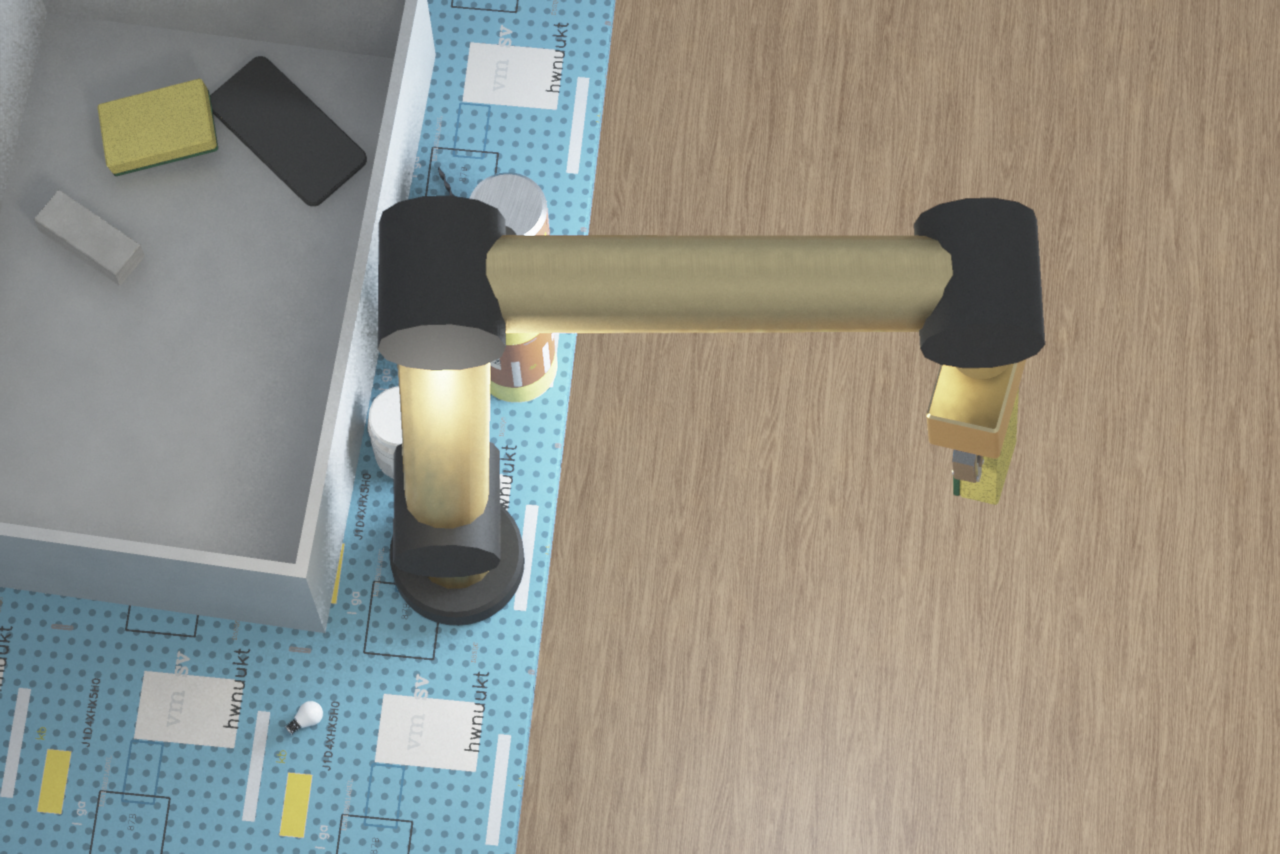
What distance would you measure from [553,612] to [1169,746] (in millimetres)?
752

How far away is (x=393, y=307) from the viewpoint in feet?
8.12

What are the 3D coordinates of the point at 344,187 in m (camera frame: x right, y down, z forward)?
(-0.287, -0.233, 3.286)

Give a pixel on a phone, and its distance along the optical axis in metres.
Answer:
[287, 131], 3.298 metres

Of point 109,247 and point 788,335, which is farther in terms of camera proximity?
point 788,335

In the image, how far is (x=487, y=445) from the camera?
283.4 cm

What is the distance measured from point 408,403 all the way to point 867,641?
1472 mm

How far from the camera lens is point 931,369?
13.722 feet

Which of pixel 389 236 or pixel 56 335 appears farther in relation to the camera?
pixel 56 335

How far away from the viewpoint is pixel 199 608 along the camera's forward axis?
3121 millimetres

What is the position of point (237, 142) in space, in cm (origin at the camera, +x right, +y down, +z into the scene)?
(-39.3, -27.8, 330.4)

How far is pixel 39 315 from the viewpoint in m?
3.24

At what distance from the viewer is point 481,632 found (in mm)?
3133

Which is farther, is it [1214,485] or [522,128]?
[1214,485]

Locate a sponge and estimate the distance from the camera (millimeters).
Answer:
(157, 127), 3272 millimeters

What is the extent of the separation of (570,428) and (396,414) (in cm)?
107.0

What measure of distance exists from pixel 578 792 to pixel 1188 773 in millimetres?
722

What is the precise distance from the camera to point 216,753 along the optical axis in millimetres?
3097

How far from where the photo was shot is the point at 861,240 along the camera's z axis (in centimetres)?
255.0
